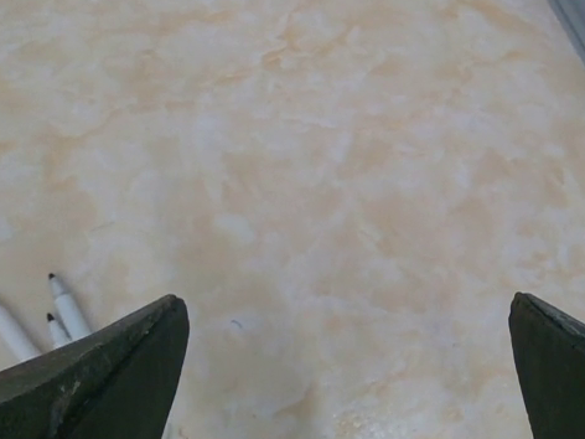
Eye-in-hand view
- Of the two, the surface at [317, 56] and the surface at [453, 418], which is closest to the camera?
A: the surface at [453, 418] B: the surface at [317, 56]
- A: the surface at [453, 418]
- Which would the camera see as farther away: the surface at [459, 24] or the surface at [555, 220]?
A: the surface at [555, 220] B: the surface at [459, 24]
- B: the surface at [459, 24]
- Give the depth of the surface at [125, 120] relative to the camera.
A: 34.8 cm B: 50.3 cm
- A: 34.8 cm
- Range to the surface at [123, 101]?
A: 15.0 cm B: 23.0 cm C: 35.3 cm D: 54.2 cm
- C: 35.3 cm
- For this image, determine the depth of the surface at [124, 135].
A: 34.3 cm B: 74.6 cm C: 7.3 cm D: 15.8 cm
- A: 34.3 cm
